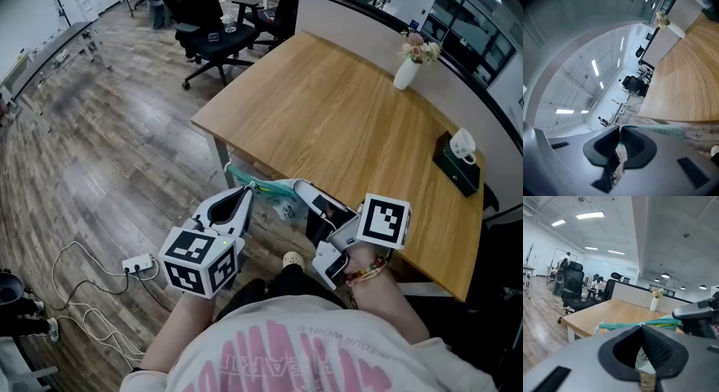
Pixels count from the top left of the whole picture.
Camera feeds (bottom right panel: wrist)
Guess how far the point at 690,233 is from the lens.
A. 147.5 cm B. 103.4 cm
A
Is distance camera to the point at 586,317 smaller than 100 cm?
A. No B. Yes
B
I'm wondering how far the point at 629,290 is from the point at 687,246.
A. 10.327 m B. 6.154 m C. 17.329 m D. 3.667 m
D
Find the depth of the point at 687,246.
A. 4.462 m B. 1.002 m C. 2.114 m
C
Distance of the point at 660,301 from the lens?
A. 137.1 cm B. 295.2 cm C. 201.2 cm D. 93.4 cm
D
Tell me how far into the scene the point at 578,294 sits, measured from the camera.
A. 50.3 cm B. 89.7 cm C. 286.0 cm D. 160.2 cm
D
